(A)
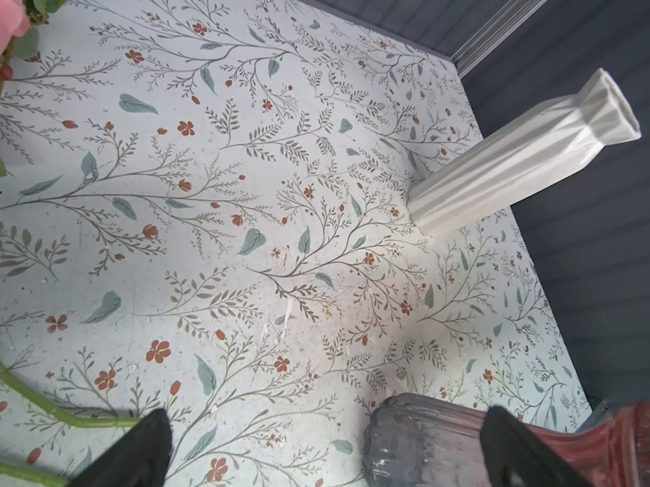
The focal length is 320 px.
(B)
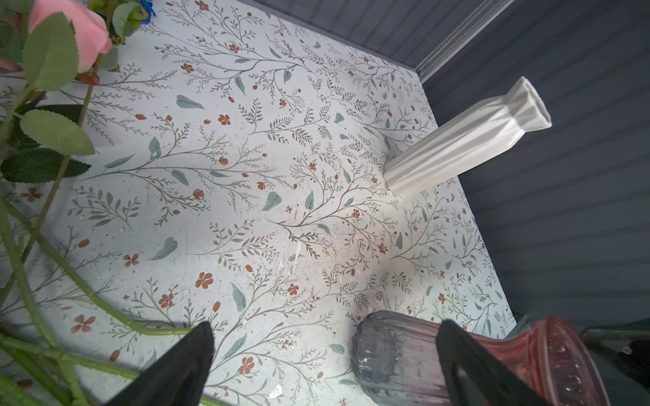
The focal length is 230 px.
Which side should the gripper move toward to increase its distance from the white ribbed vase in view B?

Left

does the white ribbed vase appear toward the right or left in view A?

Right

